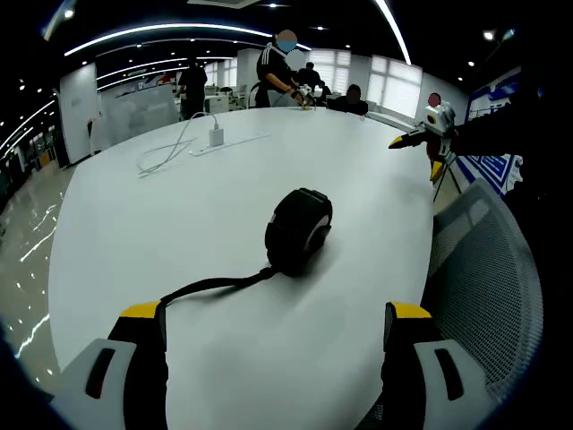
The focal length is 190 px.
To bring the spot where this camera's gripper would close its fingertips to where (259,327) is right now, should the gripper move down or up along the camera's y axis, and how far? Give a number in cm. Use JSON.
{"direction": "down", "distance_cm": 4.9}

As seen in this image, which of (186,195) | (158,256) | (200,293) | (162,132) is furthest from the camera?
(162,132)

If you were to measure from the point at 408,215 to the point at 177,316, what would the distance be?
0.43 meters

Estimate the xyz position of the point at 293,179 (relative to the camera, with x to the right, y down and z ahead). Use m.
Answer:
(0.023, -0.081, 0.396)

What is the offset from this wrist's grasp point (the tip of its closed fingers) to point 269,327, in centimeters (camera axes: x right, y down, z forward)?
(-1.5, 4.9, 4.8)

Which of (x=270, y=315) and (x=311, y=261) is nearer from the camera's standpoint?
(x=270, y=315)

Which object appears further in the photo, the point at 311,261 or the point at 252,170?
the point at 252,170

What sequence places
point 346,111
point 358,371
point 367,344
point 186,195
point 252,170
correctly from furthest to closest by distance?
point 346,111 > point 252,170 > point 186,195 > point 367,344 > point 358,371

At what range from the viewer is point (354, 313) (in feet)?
0.58

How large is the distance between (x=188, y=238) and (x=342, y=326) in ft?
0.74

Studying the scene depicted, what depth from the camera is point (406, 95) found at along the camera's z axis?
3270 millimetres

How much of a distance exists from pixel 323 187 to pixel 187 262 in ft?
0.95

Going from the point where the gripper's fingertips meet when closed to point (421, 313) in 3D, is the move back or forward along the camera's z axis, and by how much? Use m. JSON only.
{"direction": "back", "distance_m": 0.042}

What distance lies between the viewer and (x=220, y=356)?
133mm

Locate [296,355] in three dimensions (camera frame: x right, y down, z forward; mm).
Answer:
(14, 128, 142)

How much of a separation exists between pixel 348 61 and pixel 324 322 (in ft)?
19.05

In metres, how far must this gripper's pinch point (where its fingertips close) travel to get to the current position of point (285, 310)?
0.07

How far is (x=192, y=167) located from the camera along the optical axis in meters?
0.41

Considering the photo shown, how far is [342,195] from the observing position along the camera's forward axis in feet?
1.19

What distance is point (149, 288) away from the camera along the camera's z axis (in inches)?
6.86

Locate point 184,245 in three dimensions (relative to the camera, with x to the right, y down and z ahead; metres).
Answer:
(-0.134, 0.037, 0.235)

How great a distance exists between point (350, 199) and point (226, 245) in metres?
0.25

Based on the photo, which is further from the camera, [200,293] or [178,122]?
[178,122]

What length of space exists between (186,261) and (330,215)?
7.28 inches

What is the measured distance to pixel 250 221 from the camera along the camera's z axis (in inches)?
11.16

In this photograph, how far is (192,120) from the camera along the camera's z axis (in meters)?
0.88

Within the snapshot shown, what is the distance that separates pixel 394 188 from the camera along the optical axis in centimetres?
41.6
